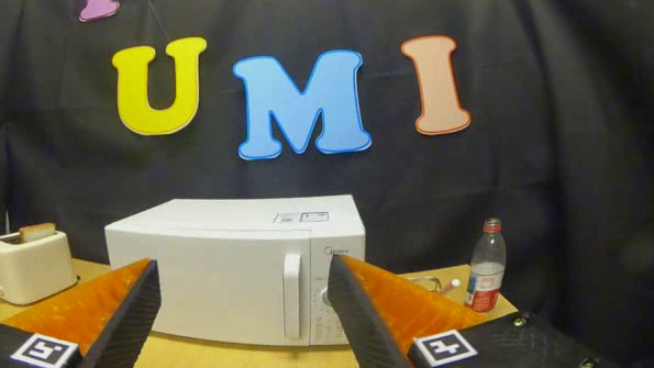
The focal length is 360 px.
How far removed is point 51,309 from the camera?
0.086m

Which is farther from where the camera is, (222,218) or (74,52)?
(74,52)

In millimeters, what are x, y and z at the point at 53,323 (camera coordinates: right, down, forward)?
(-77, 55, 79)

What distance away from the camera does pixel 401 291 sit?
0.130m

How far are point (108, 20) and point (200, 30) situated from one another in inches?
13.37

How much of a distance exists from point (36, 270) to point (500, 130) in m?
1.142

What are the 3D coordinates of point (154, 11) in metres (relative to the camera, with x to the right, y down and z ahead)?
(-0.500, -0.582, 0.861)

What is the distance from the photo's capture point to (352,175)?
34.94 inches

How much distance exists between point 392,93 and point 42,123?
105.4 cm

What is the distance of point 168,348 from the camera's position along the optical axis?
1.581ft

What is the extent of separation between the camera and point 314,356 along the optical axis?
0.485 m

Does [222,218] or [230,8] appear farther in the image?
[230,8]

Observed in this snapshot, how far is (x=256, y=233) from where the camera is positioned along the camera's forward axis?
0.467m

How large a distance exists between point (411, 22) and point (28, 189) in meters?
1.305

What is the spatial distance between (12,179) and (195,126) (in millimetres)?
701

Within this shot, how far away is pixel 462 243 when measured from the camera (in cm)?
89.4

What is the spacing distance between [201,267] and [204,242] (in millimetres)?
46

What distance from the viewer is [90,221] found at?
2.896ft

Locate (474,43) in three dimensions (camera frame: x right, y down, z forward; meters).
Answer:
(0.426, -0.410, 0.866)

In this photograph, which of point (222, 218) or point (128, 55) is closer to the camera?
point (222, 218)

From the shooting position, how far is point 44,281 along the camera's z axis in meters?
0.562
